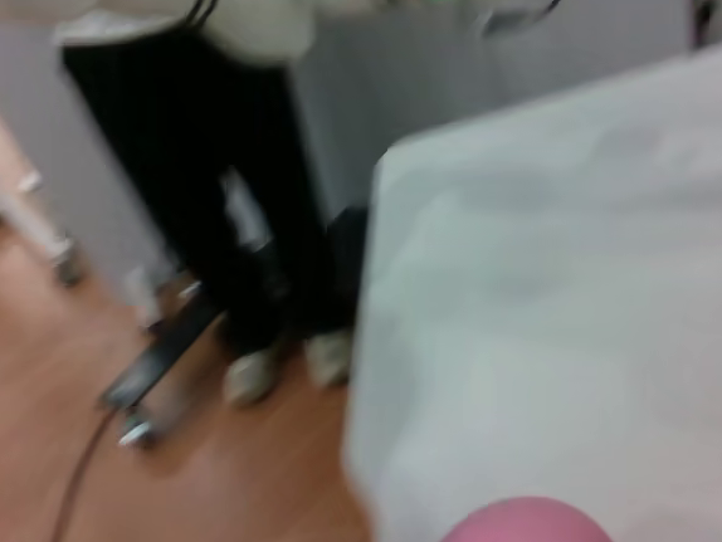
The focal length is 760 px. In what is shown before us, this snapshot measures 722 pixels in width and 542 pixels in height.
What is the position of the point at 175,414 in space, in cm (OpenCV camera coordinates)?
(-39.4, 30.5, 162.2)

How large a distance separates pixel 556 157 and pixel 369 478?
1.150 feet

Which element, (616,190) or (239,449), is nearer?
(616,190)

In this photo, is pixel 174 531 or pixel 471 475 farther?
pixel 174 531

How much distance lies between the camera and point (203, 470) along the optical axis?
1.472 m

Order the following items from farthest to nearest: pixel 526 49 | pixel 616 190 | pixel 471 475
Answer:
1. pixel 526 49
2. pixel 616 190
3. pixel 471 475

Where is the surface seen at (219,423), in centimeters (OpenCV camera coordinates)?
(-28.9, 31.1, 156.0)

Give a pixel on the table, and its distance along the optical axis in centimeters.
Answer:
(549,303), 53.3 centimeters

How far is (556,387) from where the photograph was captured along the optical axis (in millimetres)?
473

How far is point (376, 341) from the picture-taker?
1.832ft

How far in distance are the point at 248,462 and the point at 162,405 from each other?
30.7 centimetres

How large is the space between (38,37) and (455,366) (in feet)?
4.272

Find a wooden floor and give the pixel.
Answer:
(20, 429)

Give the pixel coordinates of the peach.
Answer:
[526,537]

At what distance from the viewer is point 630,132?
2.181ft

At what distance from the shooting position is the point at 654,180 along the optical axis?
1.975 feet

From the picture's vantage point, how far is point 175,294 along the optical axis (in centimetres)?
195.3

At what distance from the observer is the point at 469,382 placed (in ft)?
1.636

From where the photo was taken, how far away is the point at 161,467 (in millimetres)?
1511

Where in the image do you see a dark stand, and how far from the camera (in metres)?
(169, 346), 1.675 metres

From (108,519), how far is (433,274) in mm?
1105
